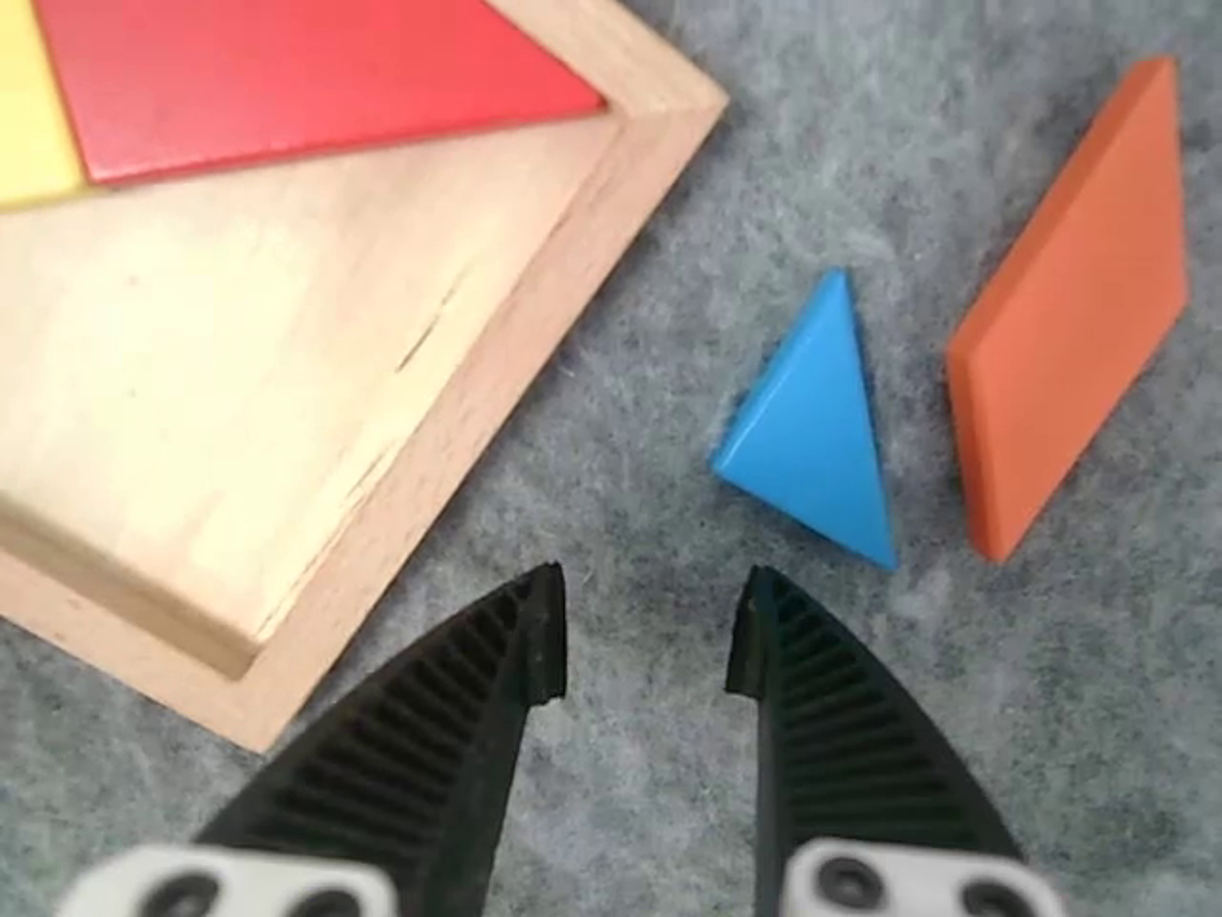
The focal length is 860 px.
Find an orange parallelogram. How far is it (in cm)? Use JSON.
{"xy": [1072, 308], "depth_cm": 12.4}
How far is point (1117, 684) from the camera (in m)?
0.153
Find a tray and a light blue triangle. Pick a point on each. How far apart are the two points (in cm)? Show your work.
Tray: at (287, 327), depth ≈ 12.6 cm
Light blue triangle: at (816, 428), depth ≈ 12.8 cm
Difference across the image ≈ 7.9 cm
Depth difference = 12.8 - 12.6 = 0.2 cm
Distance = √(difference across the image² + depth difference²) = √(7.9² + 0.2²) = 7.9 cm
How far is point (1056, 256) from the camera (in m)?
0.122
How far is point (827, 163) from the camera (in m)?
0.126
